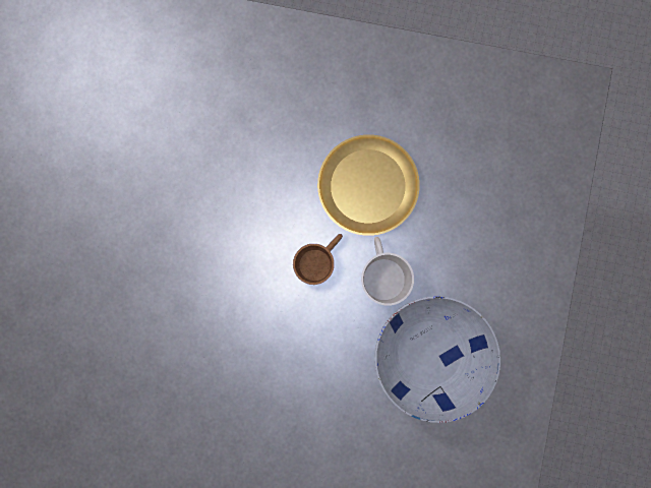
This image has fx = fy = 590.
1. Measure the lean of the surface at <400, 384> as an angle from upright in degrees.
41
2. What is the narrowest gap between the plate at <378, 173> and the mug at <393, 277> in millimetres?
13
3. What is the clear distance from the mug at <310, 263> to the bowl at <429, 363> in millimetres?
130
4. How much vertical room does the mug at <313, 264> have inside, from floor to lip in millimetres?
59
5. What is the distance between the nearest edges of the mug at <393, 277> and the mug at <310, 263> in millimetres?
52
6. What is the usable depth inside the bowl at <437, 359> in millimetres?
95
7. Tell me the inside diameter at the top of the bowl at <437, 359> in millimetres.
213
